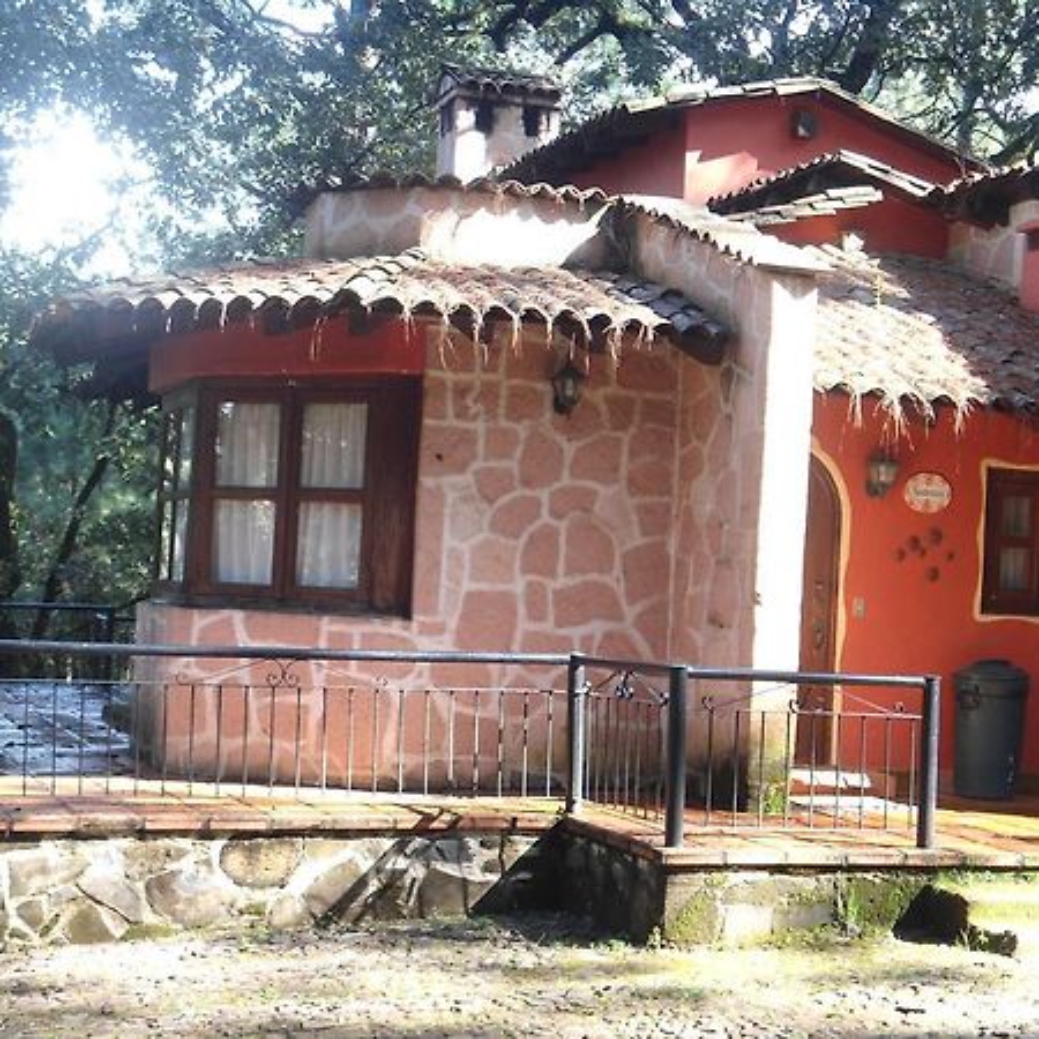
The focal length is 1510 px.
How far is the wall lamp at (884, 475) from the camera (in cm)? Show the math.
Endpoints: (882, 447), (880, 498)
Real size ≈ 35.5 cm
Size in the image = sqrt((882 - 880)^2 + (498 - 447)^2) = 51 px
Distance = focal length * real size / size in the image = 1510 * 35.5 / 51 = 1051.1 cm
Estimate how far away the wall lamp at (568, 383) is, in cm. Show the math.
Endpoints: (571, 358), (561, 415)
Real size ≈ 36.8 cm
Size in the image = sqrt((571 - 561)^2 + (415 - 358)^2) = 58 px
Distance = focal length * real size / size in the image = 1510 * 36.8 / 58 = 958.1 cm
